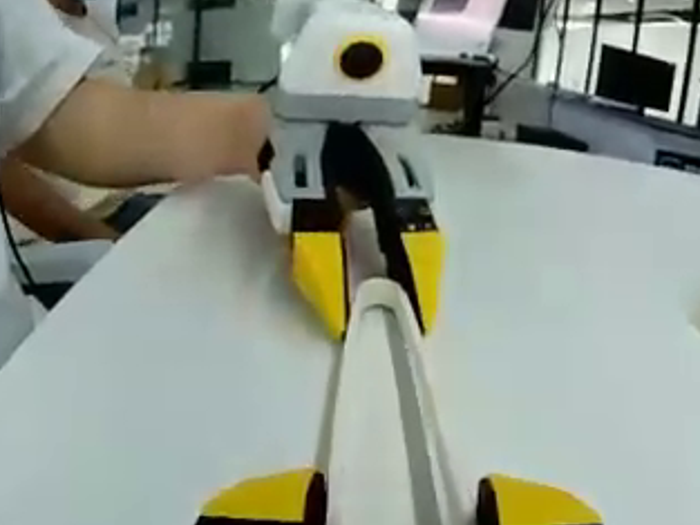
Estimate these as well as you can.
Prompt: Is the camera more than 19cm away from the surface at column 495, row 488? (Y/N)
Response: N

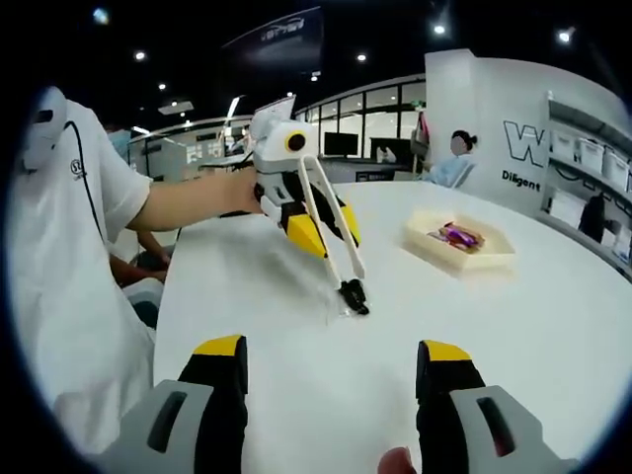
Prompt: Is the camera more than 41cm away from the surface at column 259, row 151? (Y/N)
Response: N

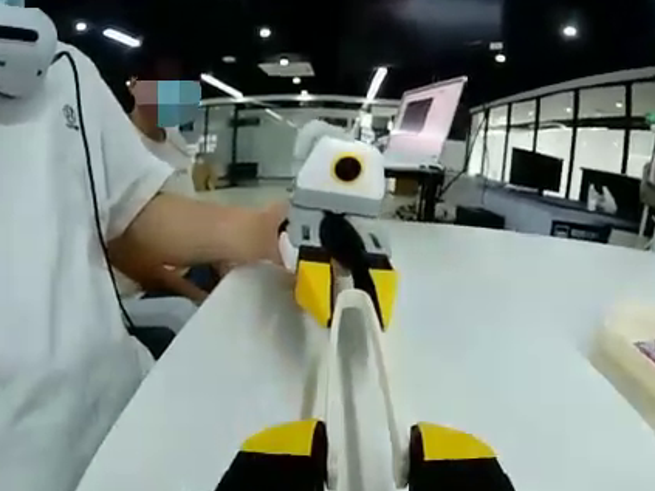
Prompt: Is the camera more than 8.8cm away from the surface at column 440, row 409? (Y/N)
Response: Y

